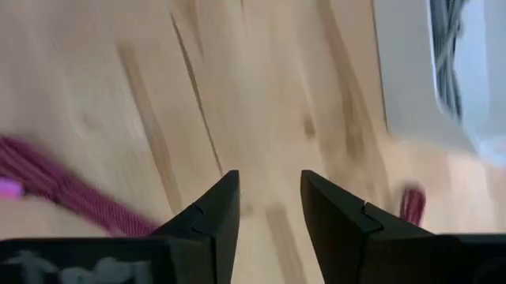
Q: The pink plug at (13, 190) — depth? Roughly is fine.
A: 6 in
Q: Must the jaws be moved left so they line up with the pink plug at (13, 190)? Write 1 for yes and 0 for no.
A: 1
Q: Does pointing the jaws straight at the pink plug at (13, 190) require an upward or a downward shift in the gripper camera image?
A: down
